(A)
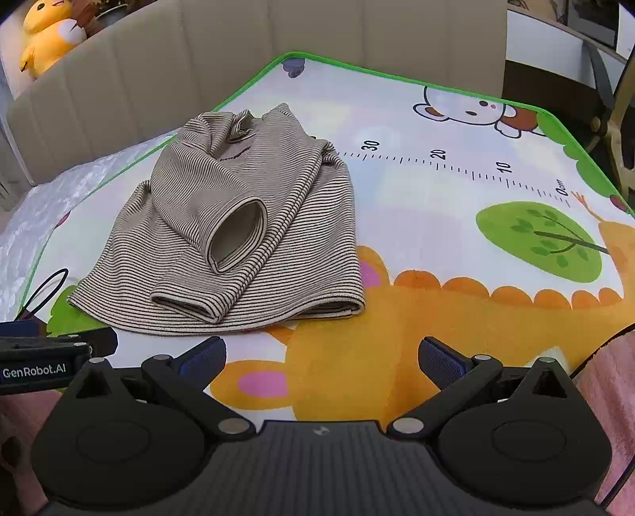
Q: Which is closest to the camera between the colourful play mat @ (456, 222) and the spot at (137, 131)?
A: colourful play mat @ (456, 222)
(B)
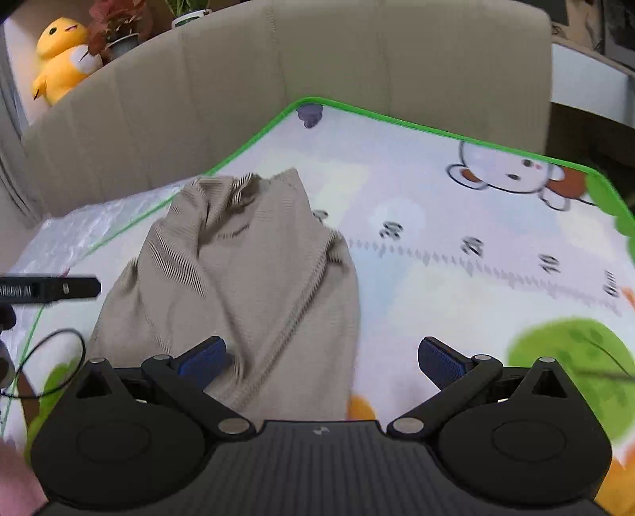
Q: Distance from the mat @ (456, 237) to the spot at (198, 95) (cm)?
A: 52.9
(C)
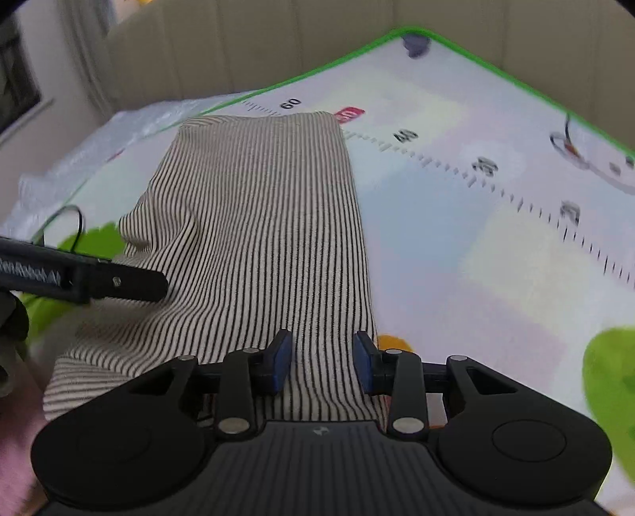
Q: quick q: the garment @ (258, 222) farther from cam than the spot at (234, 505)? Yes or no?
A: Yes.
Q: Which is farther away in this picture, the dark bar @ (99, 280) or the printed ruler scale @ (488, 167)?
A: printed ruler scale
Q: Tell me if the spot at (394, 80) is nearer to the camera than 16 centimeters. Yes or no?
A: No.
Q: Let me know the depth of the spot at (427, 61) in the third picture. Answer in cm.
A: 35.3
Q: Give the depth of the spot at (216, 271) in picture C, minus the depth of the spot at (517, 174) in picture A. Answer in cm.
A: -17.6
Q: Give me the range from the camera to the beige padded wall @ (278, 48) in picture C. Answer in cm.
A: 45.2
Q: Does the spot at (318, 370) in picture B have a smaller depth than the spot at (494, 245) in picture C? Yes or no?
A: No.
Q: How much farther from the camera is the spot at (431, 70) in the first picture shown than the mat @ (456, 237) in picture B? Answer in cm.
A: 18.7
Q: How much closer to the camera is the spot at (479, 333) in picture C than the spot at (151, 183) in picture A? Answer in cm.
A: 19.0
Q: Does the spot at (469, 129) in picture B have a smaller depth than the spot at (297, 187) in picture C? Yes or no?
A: No.
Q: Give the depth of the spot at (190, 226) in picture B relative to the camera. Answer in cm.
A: 31.4
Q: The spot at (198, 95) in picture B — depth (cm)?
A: 47.5
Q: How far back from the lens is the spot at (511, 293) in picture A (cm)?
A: 21.1
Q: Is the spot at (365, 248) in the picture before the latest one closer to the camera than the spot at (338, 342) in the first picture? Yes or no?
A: No.
